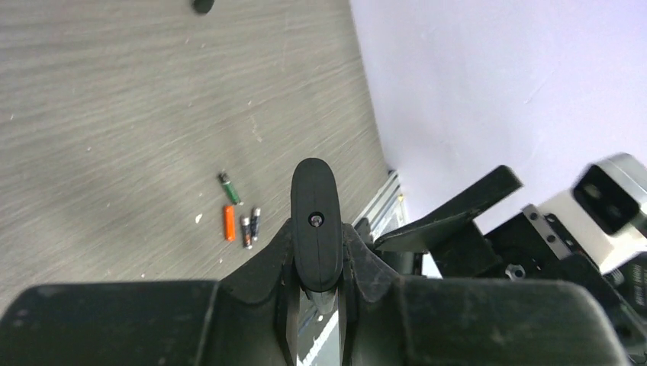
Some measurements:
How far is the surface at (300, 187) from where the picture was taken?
10.3 cm.

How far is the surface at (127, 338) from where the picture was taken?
3.0 cm.

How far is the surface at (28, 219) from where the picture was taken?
25.6 cm.

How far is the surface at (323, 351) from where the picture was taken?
57.4 cm.

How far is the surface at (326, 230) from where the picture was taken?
9.9 cm.

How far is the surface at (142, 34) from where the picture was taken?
33.1 cm.

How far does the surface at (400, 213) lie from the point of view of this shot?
88.1 cm.

